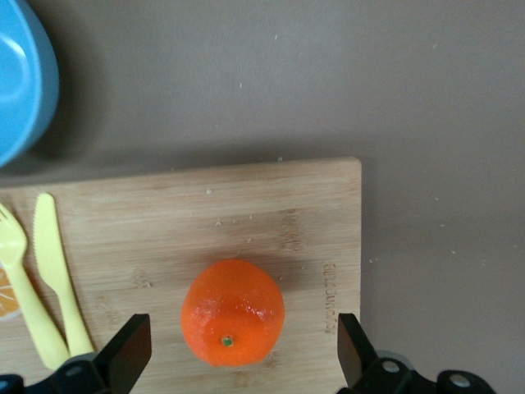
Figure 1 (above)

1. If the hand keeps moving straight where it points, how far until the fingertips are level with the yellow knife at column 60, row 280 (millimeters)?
~82 mm
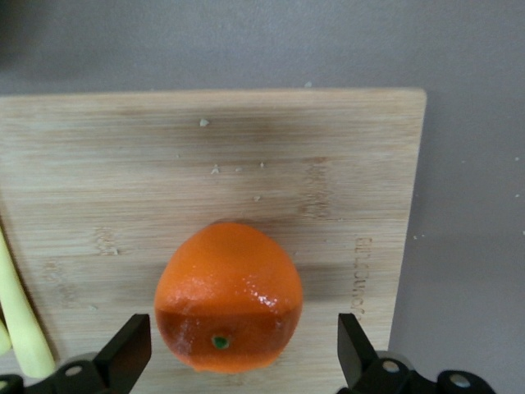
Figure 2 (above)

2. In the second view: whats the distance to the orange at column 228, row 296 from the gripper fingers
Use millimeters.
~35 mm
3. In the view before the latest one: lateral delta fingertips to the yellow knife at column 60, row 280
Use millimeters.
150 mm left
